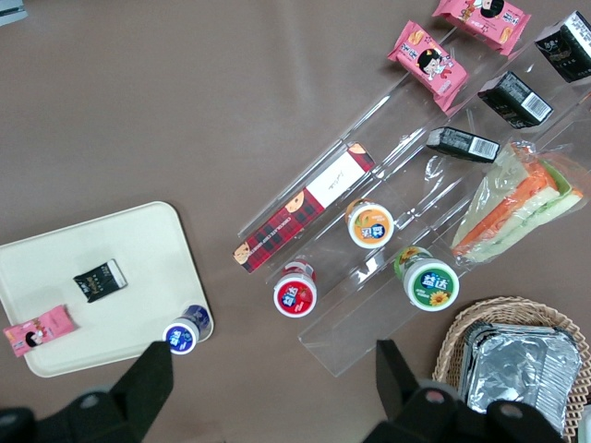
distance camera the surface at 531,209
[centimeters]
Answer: 35.5
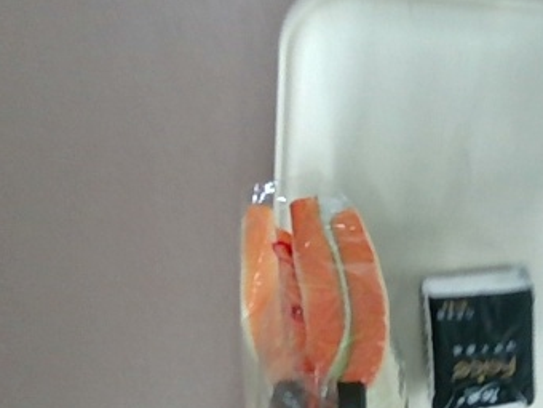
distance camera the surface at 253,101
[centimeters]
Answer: 29.5
